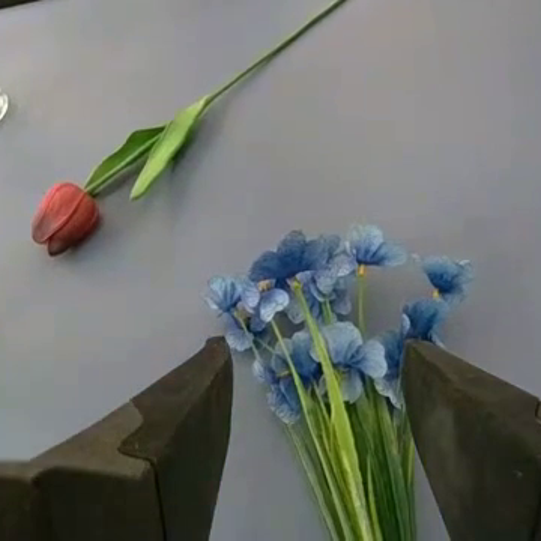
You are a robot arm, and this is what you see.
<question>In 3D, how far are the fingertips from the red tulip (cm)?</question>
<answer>The red tulip is 24.3 centimeters away.</answer>
